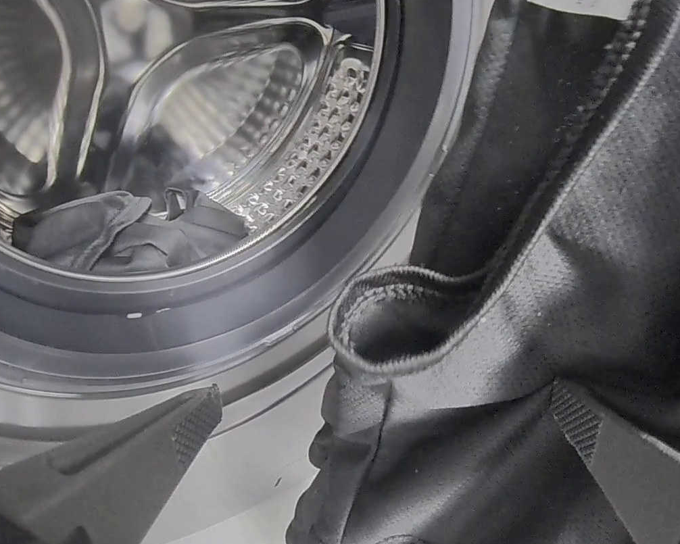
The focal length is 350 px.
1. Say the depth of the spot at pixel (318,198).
I'd estimate 27.5 centimeters.
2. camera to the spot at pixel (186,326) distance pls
Around 21.8 centimeters.
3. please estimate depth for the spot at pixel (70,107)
Somewhere near 29.1 centimeters.
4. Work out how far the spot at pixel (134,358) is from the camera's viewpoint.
Depth: 18.4 centimeters.
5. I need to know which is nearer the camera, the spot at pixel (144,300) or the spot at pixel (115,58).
Closer: the spot at pixel (144,300)
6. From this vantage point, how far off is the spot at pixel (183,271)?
Somewhere near 25.1 centimeters.
